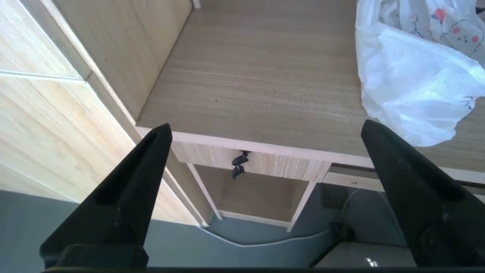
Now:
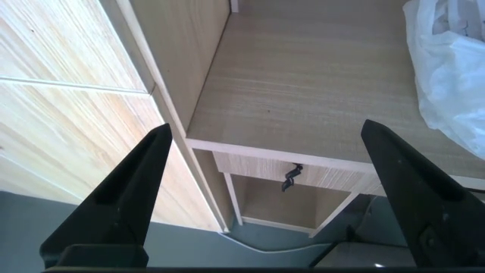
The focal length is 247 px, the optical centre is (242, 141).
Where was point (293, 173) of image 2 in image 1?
[239, 160]
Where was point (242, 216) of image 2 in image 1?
[218, 210]
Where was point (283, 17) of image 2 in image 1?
[244, 12]
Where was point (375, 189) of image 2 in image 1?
[325, 176]
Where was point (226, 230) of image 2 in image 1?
[205, 224]
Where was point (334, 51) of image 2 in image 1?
[288, 44]
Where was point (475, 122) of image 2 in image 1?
[401, 109]
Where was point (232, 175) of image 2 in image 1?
[195, 166]
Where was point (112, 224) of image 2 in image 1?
on the gripper
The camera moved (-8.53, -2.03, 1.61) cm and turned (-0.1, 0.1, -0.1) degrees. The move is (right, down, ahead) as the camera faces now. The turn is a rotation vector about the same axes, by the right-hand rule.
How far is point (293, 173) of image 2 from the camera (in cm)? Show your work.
In image 1: (239, 160)
Lens distortion: small
With the camera's turn undone = (239, 160) rotated by (0.1, -0.1, 0.1) degrees = (239, 160)
Disparity in x = 239 − 293 = -54 px
Pixels from centre = 239 − 242 = -3 px
Depth = (focal length × move right − pixels from centre × move ahead) / disparity = (247 × (-8.53) − (-3) × 1.61) / (-54) = (-2106.91 − (-4.83)) / (-54) = -2102.08 / (-54) = 38.9 cm
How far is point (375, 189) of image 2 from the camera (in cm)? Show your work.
In image 1: (325, 176)
Lens distortion: small
With the camera's turn undone = (325, 176) rotated by (0.1, -0.1, 0.1) degrees = (324, 176)
Disparity in x = 324 − 375 = -51 px
Pixels from centre = 324 − 242 = 82 px
Depth = (focal length × move right − pixels from centre × move ahead) / disparity = (247 × (-8.53) − 82 × 1.61) / (-51) = (-2106.91 − 132.02) / (-51) = -2238.93 / (-51) = 43.9 cm
